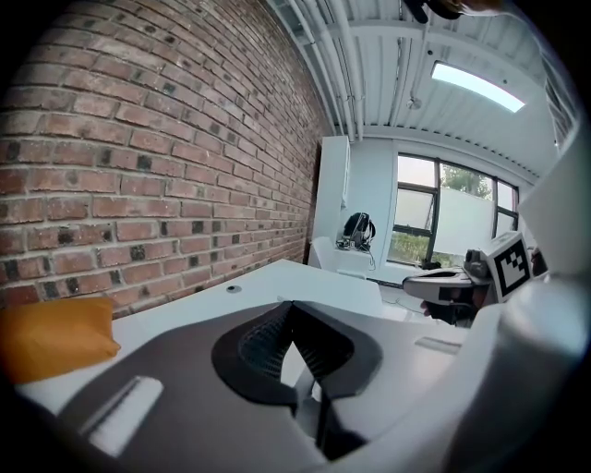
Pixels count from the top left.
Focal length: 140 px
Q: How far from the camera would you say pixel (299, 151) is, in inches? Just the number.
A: 39.0
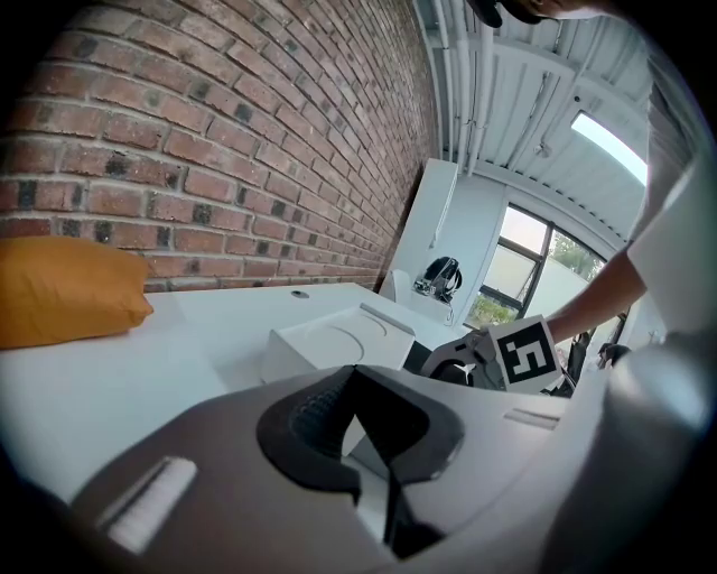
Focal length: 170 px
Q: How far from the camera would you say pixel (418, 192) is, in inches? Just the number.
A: 49.9
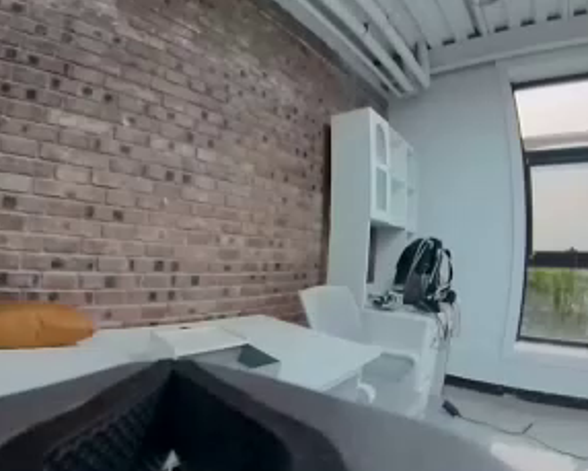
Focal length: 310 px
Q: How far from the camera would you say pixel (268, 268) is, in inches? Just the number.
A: 63.0
